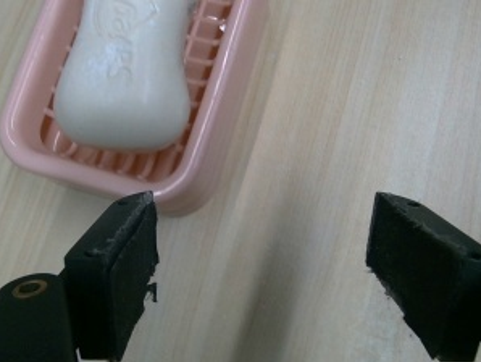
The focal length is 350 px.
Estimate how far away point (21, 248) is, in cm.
16.3
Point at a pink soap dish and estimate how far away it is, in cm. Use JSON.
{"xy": [183, 172], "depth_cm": 12.8}
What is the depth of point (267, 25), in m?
0.169
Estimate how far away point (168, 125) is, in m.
0.123
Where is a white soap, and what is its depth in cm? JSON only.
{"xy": [121, 99], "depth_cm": 11.8}
